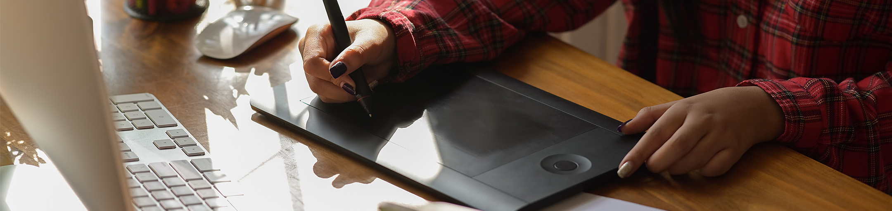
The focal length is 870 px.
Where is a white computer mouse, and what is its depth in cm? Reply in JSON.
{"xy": [242, 31], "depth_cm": 92.5}
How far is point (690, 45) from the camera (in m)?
1.080
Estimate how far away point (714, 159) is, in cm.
64.2
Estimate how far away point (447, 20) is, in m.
0.881
